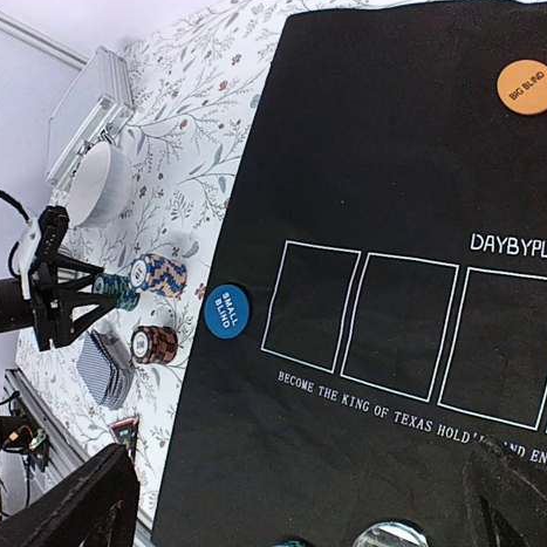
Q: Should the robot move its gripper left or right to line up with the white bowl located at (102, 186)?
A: left
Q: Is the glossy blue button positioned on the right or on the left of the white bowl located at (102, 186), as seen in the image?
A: right
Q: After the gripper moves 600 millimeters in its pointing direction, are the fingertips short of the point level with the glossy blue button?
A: no
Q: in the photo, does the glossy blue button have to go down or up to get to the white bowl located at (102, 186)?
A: up
